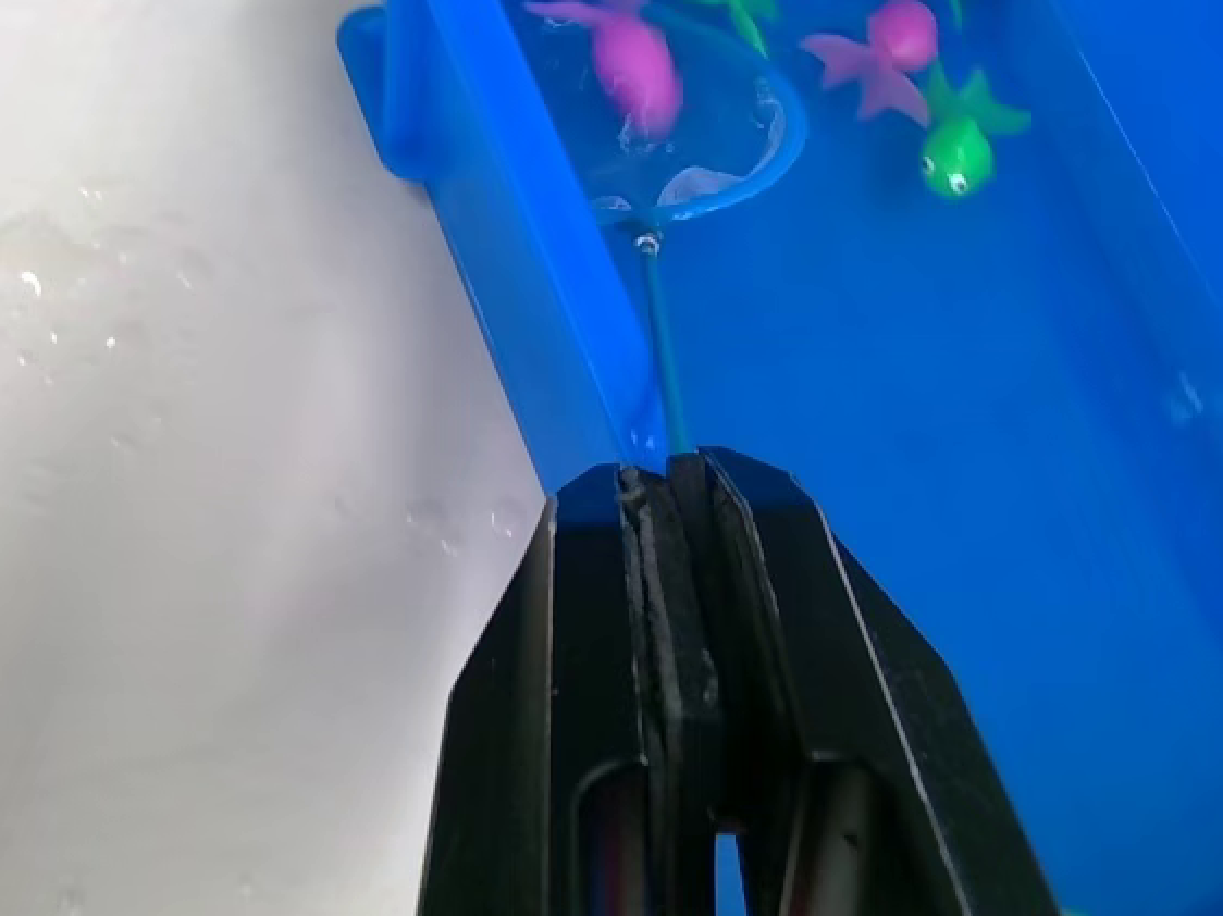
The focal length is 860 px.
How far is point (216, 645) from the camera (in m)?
0.16
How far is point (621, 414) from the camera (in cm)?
10.9
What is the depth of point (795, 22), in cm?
22.0
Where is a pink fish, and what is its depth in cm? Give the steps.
Pixel: (902, 31)
Endpoints: (807, 51), (930, 64)
Size in pixels = √((930 - 807)² + (64 - 51)²) = 124 px
Physical size ≈ 3.1 cm
Distance from the camera = focal length · physical size / size in pixels = 860 · 3.1 / 124 = 21.5 cm
